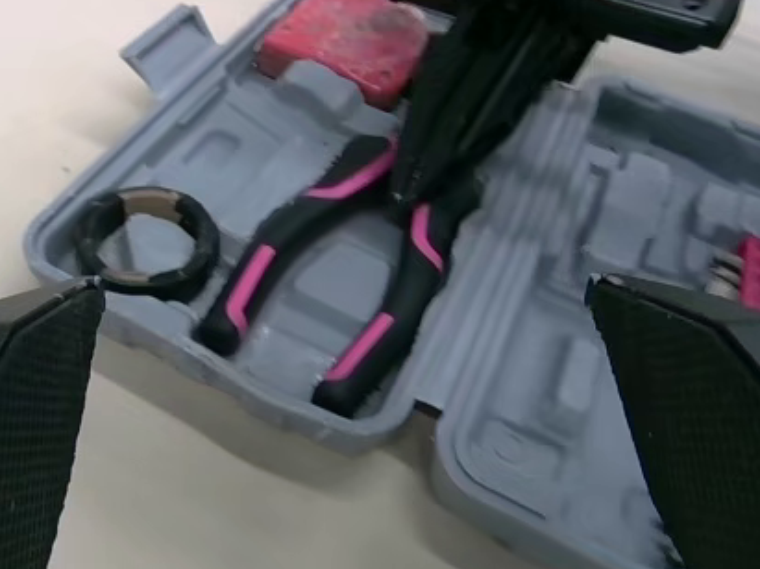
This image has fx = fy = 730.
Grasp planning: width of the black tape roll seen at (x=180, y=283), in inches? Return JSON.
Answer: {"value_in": 1.7}
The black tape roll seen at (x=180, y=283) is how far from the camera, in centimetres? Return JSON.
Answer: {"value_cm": 20.8}
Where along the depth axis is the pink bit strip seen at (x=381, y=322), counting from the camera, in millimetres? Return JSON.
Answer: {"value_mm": 201}
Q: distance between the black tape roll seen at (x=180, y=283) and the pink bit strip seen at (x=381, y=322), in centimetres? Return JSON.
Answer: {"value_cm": 5.8}
